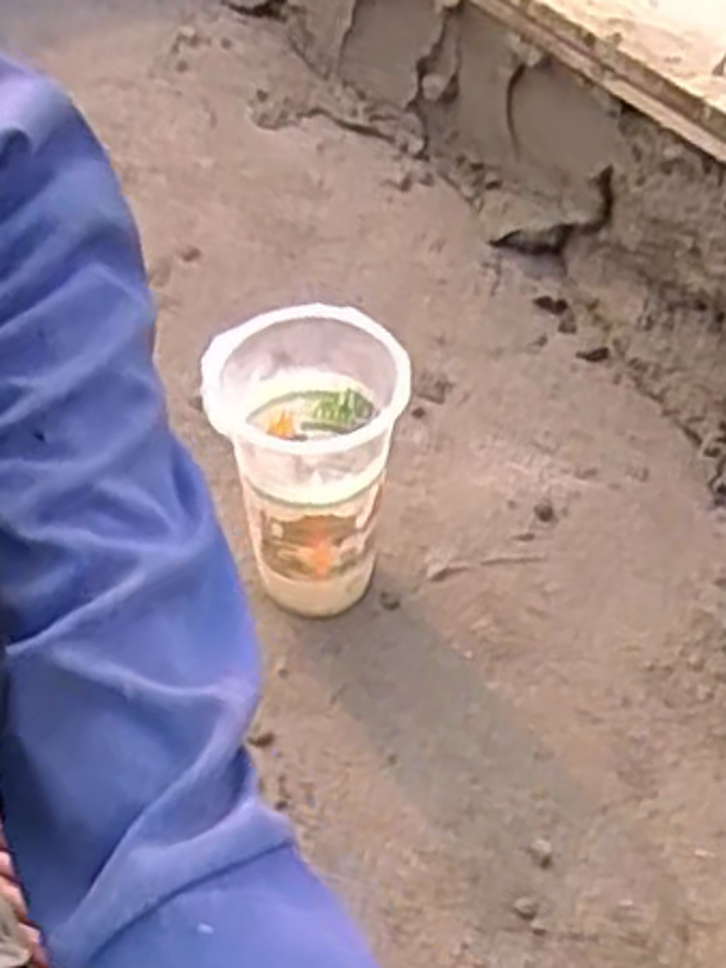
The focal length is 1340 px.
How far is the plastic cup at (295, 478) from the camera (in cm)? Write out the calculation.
Opposite edges: (315, 302), (315, 619)
True size: about 16.0 cm
Apparent size = 619 - 302 = 317 px
Depth = focal length * true size / apparent size = 1340 * 16.0 / 317 = 67.6 cm
